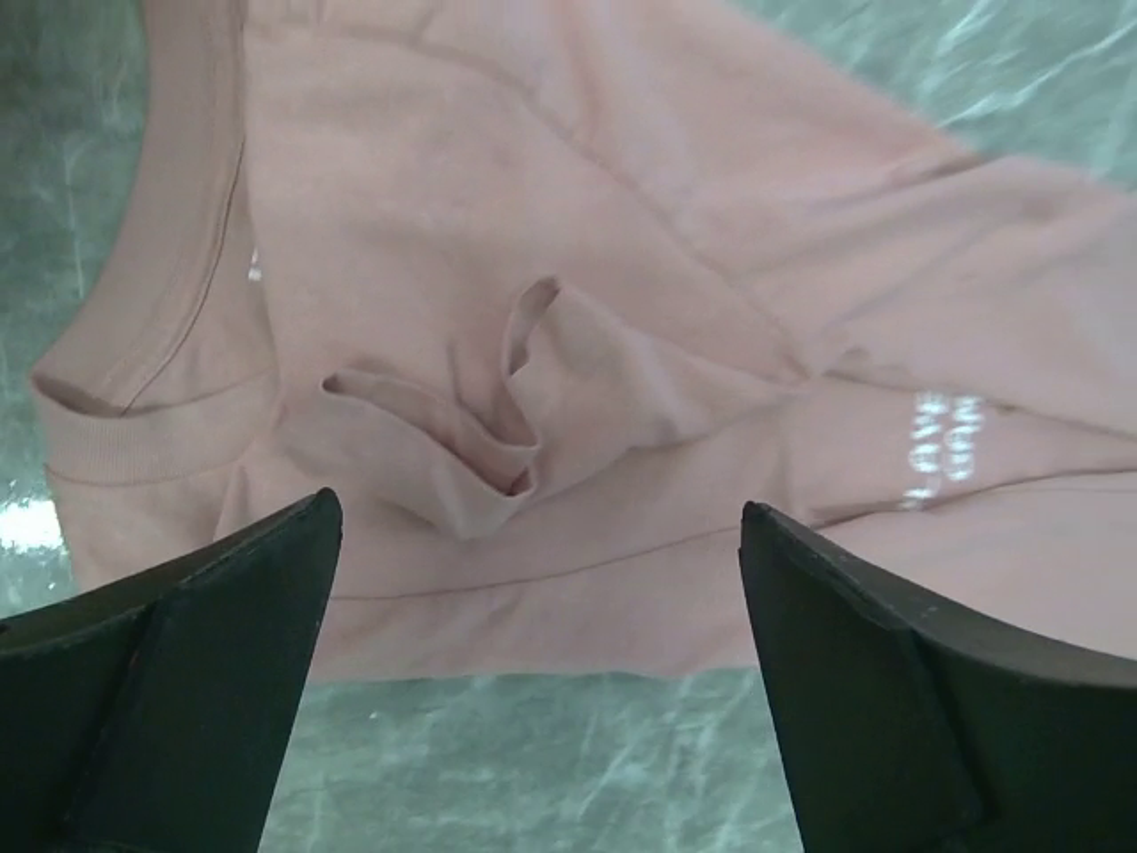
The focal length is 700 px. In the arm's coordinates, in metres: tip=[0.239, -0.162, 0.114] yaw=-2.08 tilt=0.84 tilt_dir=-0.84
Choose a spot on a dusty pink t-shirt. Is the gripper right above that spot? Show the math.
Dusty pink t-shirt: pixel (610, 274)
Spot straight below the gripper: (450, 453)
Error right in the picture ≈ 0.060 m
Error up in the picture ≈ 0.065 m
Picture right, in the arm's axes = (cos(yaw), sin(yaw)) = (cos(-2.08), sin(-2.08)) = (-0.487, -0.873)
Picture up, in the arm's axes = (-sin(yaw), cos(yaw)) = (0.873, -0.487)
Move = error right × picture right + error up × picture up = 0.060 × (-0.487, -0.873) + 0.065 × (0.873, -0.487) = (0.028, -0.084) m
New position = tip + move = (0.239, -0.162) + (0.028, -0.084) = (0.267, -0.246) m
Length of the move = √(0.028² + (-0.084)²) = 0.089 m
Lined up (within 0.02 m)? 0.089 ≥ 0.02, so no
